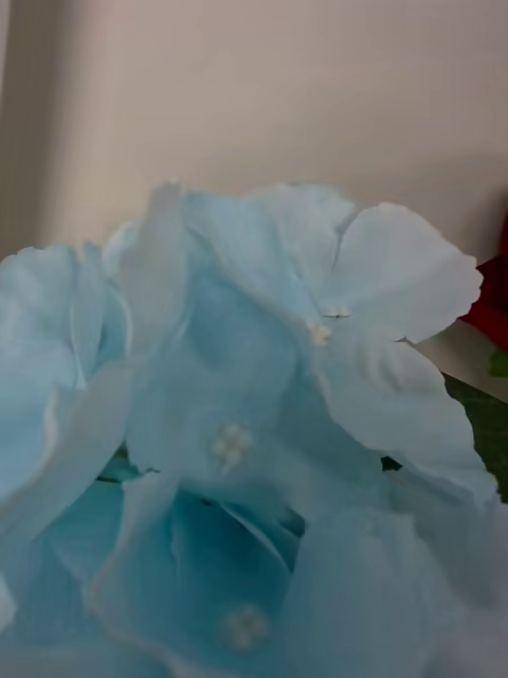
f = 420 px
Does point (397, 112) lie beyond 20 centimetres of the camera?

nope

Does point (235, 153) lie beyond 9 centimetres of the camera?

yep

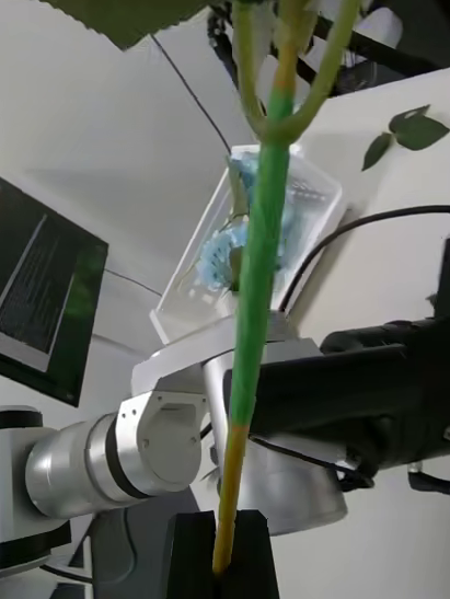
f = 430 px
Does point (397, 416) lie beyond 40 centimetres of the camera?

nope

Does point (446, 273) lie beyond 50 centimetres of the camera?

nope

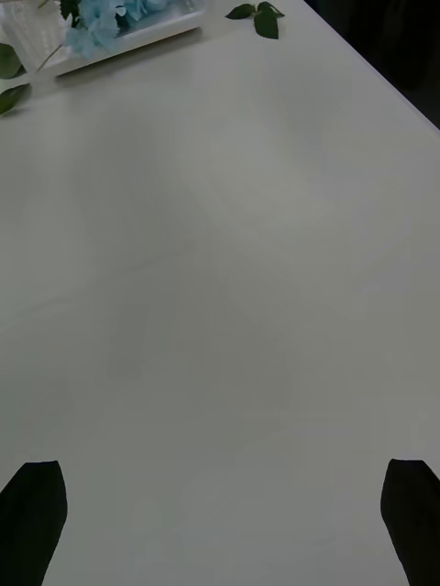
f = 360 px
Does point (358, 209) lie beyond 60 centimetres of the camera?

nope

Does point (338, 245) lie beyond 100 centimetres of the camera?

nope

